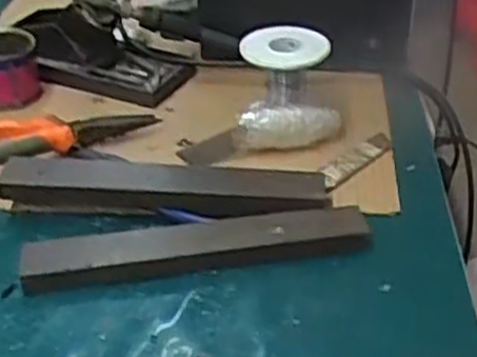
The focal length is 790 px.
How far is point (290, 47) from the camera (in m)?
0.59
